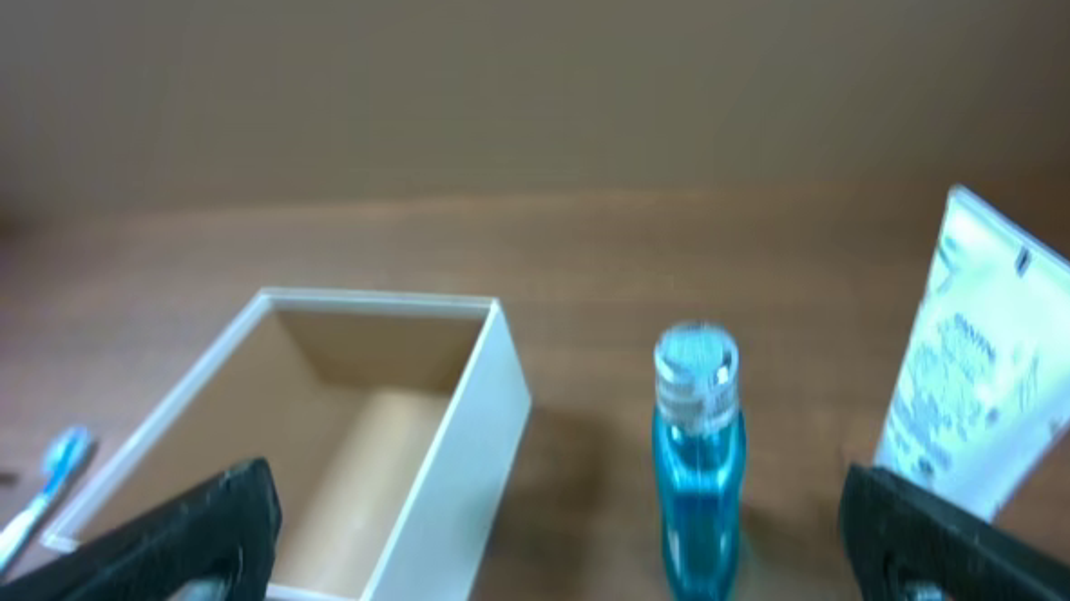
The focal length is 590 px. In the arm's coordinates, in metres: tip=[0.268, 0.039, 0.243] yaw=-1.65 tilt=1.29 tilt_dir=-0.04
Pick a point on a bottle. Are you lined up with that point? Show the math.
Bottle: pixel (697, 420)
Spot straight below the gripper: below the image
Gap right in the image ≈ 0.032 m
Gap up in the image ≈ 0.082 m
Image right, in the arm's axes = (cos(yaw), sin(yaw)) = (cos(-1.65), sin(-1.65)) = (-0.079, -0.997)
Image up, in the arm's axes = (-sin(yaw), cos(yaw)) = (0.997, -0.079)
Move = gap right × image right + gap up × image up = 0.032 × (-0.079, -0.997) + 0.082 × (0.997, -0.079) = (0.079, -0.038) m
Target = tip + move = (0.268, 0.039) + (0.079, -0.038) = (0.347, 0.001) m
Distance to move = √(0.079² + (-0.038)²) = 0.088 m
Lined up (within 0.02 m)? 0.088 ≥ 0.02, so no
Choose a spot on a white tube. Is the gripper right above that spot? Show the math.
White tube: pixel (1027, 337)
Spot straight below the gripper: below the image
Gap right in the image ≈ 0.137 m
Gap up in the image ≈ 0.080 m
Image right, in the arm's axes = (cos(yaw), sin(yaw)) = (cos(-1.65), sin(-1.65)) = (-0.079, -0.997)
Image up, in the arm's axes = (-sin(yaw), cos(yaw)) = (0.997, -0.079)
Move = gap right × image right + gap up × image up = 0.137 × (-0.079, -0.997) + 0.080 × (0.997, -0.079) = (0.069, -0.143) m
Target = tip + move = (0.268, 0.039) + (0.069, -0.143) = (0.337, -0.104) m
Distance to move = √(0.069² + (-0.143)²) = 0.159 m
Lined up (within 0.02 m)? 0.159 ≥ 0.02, so no
